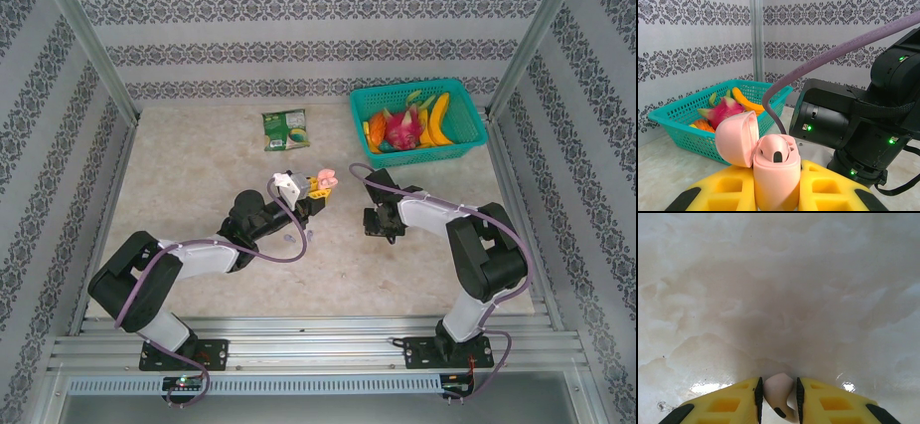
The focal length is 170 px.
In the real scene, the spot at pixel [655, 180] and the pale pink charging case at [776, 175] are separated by 0.41 m, point to point.
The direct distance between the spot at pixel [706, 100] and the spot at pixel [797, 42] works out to 0.40 m.
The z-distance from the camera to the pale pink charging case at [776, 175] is 0.06 m.
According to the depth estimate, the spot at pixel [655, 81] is 0.46 m from the camera.
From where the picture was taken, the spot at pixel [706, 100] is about 0.56 m away.
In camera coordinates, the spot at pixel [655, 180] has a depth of 0.36 m.
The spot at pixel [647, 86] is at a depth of 0.45 m.
